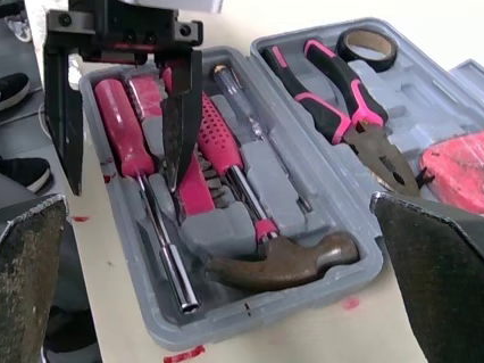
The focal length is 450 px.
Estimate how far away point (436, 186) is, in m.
0.251
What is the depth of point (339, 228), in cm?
22.9
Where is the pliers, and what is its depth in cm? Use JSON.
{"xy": [360, 129], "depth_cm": 27.7}
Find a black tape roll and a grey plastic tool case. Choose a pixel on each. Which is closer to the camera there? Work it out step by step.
Black tape roll: at (355, 39), depth ~ 34.3 cm
Grey plastic tool case: at (433, 106), depth ~ 29.8 cm
Depths: 29.8 < 34.3
Closer: grey plastic tool case
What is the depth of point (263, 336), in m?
0.210
